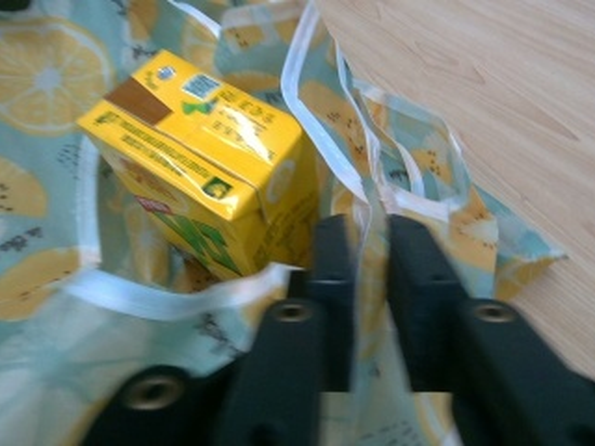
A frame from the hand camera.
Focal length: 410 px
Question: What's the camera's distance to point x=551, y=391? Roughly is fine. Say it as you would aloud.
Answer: Two inches.

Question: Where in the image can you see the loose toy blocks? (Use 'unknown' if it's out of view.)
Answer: unknown

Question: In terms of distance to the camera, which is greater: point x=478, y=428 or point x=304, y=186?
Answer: Point x=304, y=186.

